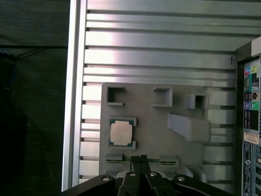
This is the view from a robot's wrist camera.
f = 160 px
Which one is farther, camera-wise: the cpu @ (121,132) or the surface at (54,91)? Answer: surface at (54,91)
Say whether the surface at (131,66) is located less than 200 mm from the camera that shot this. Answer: no
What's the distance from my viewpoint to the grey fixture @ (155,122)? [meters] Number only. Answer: 0.340
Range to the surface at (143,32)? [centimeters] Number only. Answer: 35.4
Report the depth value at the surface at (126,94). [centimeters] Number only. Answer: 34.3
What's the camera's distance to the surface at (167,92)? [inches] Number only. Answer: 12.6
